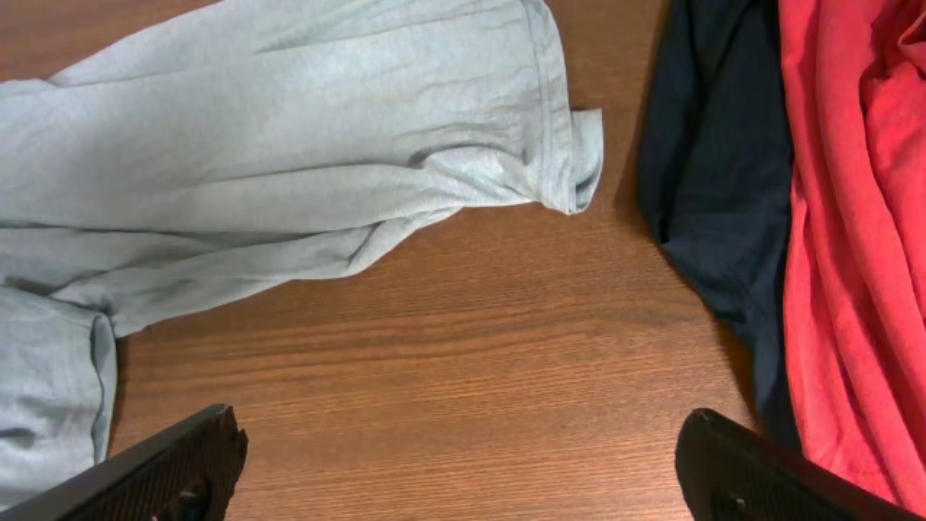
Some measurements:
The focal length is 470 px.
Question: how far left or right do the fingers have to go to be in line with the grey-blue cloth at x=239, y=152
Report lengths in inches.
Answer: left: 7.0 inches

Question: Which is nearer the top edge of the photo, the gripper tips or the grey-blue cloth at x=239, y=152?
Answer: the grey-blue cloth at x=239, y=152

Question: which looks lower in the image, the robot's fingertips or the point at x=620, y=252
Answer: the robot's fingertips

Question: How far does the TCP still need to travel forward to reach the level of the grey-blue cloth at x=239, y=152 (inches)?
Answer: 11.8 inches

